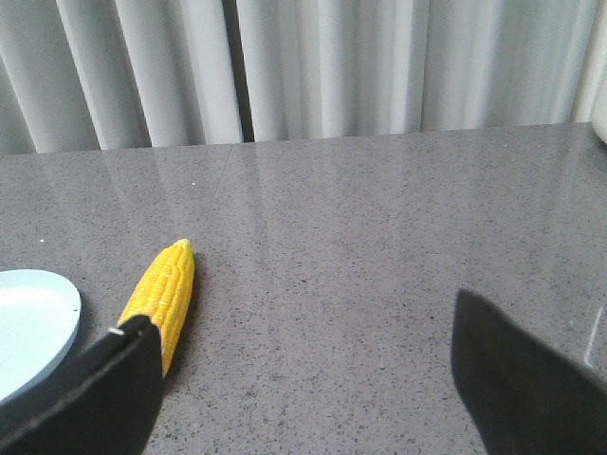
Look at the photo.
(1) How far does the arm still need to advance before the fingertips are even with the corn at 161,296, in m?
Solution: Approx. 0.245 m.
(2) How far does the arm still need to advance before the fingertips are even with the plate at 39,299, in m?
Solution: Approx. 0.304 m.
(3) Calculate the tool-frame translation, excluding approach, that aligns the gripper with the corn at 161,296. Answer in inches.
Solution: Move the gripper 4.8 in left and 5.1 in down.
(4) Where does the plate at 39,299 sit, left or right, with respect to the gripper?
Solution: Should be left.
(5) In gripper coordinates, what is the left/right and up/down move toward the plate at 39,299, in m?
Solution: You'd move 0.261 m left and 0.167 m down.
